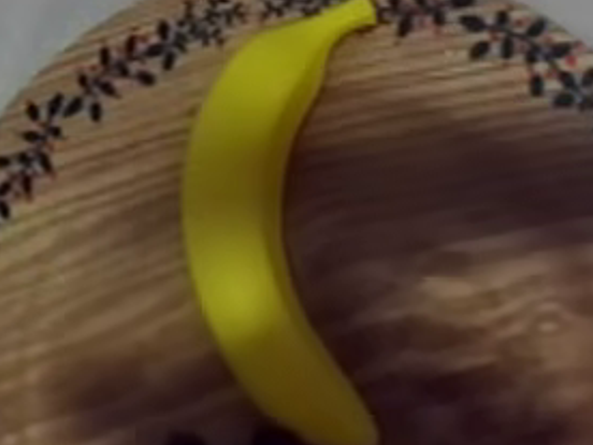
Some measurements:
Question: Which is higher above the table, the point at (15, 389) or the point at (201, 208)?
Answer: The point at (201, 208) is higher.

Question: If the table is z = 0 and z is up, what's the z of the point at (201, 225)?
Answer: It's 3.4 cm up.

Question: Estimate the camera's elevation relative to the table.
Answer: The camera is at 27.6 cm.

